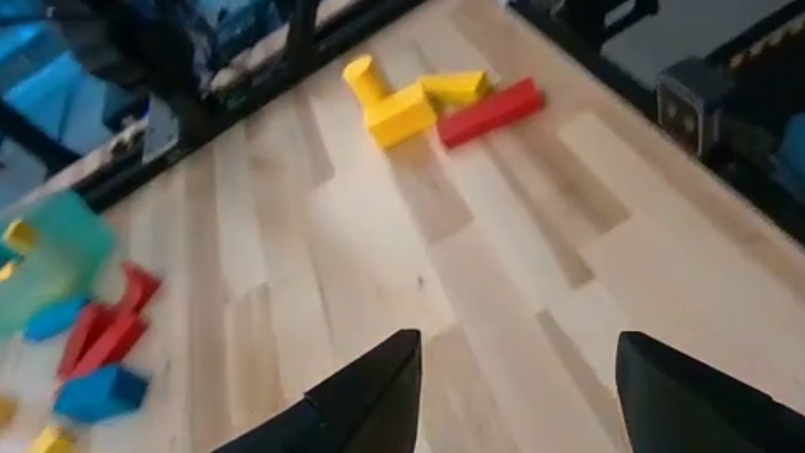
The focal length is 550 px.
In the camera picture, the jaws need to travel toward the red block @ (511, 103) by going up.
